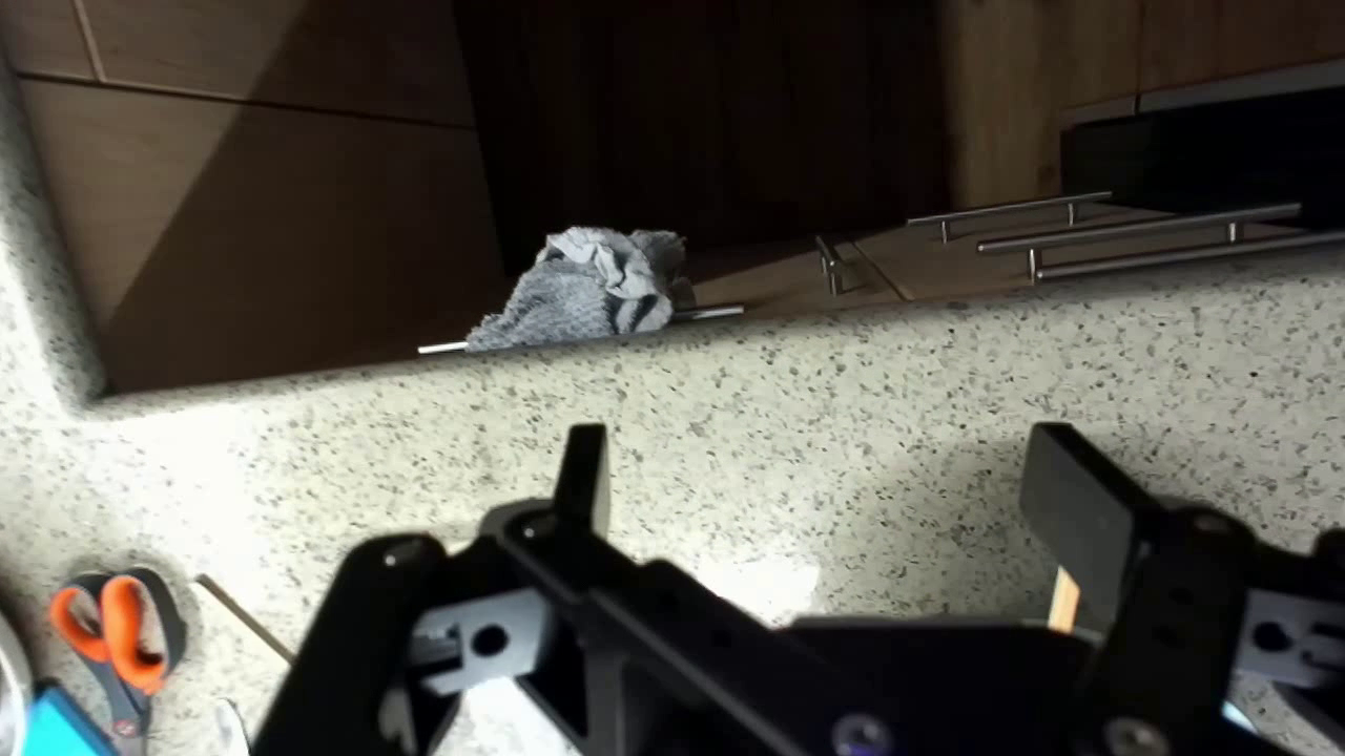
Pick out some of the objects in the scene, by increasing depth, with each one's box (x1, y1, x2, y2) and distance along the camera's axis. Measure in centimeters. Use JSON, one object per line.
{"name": "orange-handled scissors", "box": [49, 568, 186, 754], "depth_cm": 43.9}
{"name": "gray cloth towel", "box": [467, 227, 689, 352], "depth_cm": 46.1}

